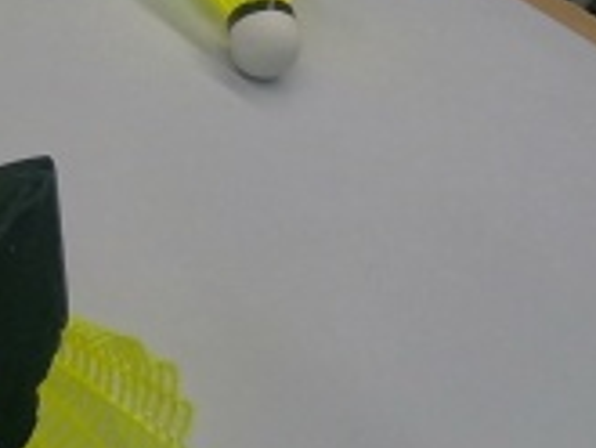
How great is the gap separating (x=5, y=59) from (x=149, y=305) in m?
0.11

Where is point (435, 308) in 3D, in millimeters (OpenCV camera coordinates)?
(42, 25, 244)

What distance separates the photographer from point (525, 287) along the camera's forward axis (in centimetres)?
26.6

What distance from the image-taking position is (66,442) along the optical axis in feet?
0.53

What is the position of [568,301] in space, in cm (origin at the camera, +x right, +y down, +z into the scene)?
(9.1, 2.6, 26.8)

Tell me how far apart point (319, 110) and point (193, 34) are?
5.9 centimetres

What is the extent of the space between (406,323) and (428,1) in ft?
0.73

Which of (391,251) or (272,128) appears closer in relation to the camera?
(391,251)

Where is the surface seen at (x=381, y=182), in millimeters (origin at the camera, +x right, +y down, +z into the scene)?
(29, -15, 279)

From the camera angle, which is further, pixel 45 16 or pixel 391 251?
pixel 45 16

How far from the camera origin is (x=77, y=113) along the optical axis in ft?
0.82

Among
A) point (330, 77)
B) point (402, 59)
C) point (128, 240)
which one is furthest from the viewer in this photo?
point (402, 59)

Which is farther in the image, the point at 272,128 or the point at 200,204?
the point at 272,128

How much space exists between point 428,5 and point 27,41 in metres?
0.21

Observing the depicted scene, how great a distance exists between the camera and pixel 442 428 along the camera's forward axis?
0.21 metres

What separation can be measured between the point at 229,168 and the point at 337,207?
3.8 cm

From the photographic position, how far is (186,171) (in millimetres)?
248

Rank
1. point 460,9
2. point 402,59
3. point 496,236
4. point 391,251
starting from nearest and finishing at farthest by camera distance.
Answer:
1. point 391,251
2. point 496,236
3. point 402,59
4. point 460,9

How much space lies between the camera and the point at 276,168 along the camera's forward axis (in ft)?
0.87

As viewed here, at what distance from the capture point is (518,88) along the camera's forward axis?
0.36 meters

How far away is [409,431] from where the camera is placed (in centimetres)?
20.9

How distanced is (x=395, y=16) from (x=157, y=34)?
0.13m

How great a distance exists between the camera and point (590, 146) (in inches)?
13.72
